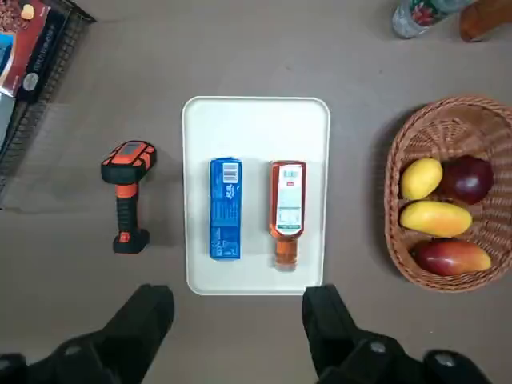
How much is the width of the tray at 257,111 in m? Answer in JSON. -> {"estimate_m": 0.270}
how big is the blue cookie pack at 226,210 lengthwise
In m, please. Answer in JSON. -> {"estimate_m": 0.177}
how long the tray at 257,111 in real life
In m, please. Answer in JSON. -> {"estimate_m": 0.383}
hey which is further back, the scanner at 128,195 or the fruit basket at 400,240
Answer in JSON. -> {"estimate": "fruit basket"}
Width across the blue cookie pack at 226,210, please. In m, please. Answer in JSON. -> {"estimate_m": 0.052}
So how far away from us is the tray at 257,111 in this picture in m? Answer in JSON. -> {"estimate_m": 0.563}
